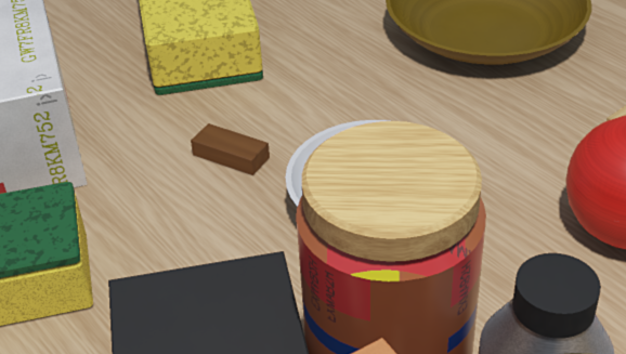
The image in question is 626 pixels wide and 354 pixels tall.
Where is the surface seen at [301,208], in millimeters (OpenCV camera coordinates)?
(-4, 12, 373)

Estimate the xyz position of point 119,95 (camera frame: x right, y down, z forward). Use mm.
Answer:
(-127, -53, 651)

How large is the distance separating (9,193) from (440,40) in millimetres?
311

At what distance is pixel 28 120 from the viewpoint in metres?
0.543

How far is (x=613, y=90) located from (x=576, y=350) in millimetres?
326

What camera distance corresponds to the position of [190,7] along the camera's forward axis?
0.654 metres

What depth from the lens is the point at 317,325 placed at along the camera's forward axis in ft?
1.253

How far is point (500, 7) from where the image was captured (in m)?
0.710

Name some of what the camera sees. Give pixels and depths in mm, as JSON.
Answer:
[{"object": "box", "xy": [10, 93], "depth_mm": 536}, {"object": "block", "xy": [230, 148], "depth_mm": 582}, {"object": "jar", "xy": [393, 251], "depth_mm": 339}]

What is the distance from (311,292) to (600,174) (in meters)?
0.189

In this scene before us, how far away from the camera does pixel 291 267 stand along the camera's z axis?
0.523m

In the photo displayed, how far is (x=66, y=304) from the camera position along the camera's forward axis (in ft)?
1.640

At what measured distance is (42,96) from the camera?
1.762 ft

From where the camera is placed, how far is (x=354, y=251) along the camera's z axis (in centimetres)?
34.3
